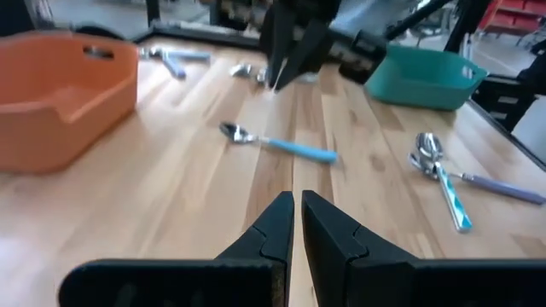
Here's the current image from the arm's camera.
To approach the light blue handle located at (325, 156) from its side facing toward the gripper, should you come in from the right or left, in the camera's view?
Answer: left
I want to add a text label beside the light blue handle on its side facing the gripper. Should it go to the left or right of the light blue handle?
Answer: left
